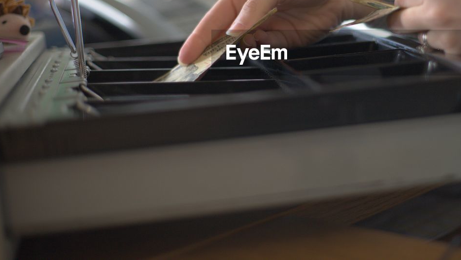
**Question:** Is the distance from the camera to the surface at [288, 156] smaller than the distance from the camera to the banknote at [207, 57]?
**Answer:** yes

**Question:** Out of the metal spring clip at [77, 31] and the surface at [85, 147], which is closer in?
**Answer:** surface at [85, 147]

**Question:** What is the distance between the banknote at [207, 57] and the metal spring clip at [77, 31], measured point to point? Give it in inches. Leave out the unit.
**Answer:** 4.0

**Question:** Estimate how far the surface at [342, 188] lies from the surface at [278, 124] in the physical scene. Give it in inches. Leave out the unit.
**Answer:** 2.3

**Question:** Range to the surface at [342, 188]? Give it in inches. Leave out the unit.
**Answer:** 18.6

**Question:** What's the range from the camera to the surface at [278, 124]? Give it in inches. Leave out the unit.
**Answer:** 18.1

